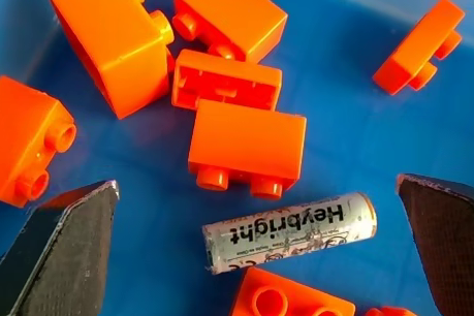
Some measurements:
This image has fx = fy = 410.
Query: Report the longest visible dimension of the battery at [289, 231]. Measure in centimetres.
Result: 4.8 centimetres.
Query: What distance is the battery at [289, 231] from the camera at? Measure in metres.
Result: 0.112 metres.
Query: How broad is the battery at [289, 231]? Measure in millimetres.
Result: 13 millimetres.
